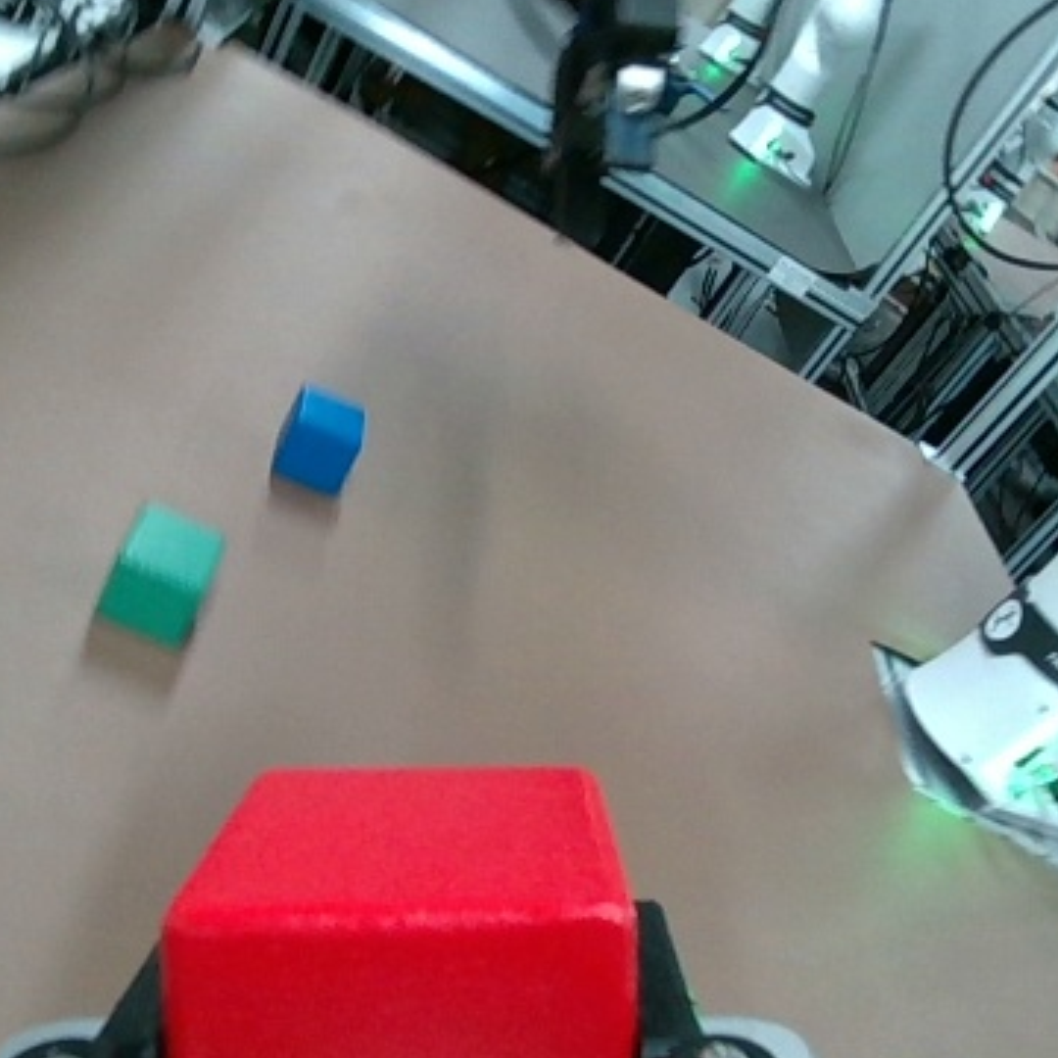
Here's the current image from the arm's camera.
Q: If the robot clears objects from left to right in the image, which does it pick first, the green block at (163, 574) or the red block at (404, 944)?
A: The green block
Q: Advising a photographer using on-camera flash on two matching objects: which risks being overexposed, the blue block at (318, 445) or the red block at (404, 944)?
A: The red block
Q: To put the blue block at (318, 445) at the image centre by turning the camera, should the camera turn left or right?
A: Left
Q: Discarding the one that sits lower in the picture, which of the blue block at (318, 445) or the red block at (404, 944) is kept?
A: The blue block
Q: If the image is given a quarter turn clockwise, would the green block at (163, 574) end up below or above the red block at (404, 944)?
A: Above
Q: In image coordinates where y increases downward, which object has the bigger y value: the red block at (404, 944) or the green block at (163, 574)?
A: The red block
